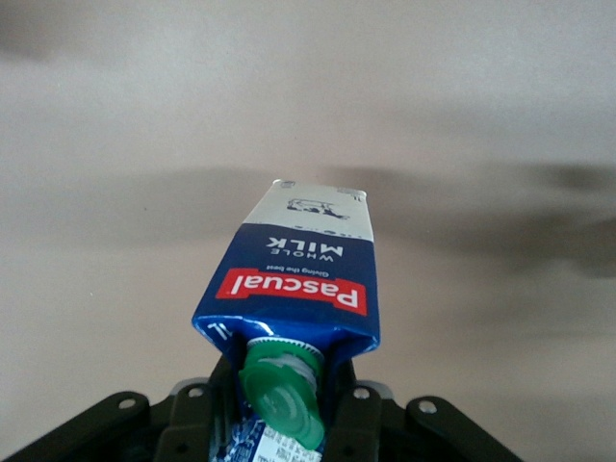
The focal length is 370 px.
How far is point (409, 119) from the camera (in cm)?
42.1
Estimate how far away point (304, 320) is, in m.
0.127
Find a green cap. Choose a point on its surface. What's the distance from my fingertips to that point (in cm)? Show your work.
Where the fingertips would meet: pixel (287, 376), depth ~ 16.4 cm
Green cap: pixel (281, 372), depth ~ 12.3 cm
Ahead = object depth - fingertip depth = 12.3 - 16.4 = -4.1 cm
Right of the fingertips ~ 0.1 cm
Down from the fingertips ~ -1.7 cm
Total distance = sqrt(ahead**2 + right**2 + down**2) = sqrt((-4.1)**2 + 0.1**2 + (-1.7)**2) = 4.4 cm
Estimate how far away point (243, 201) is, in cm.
46.1
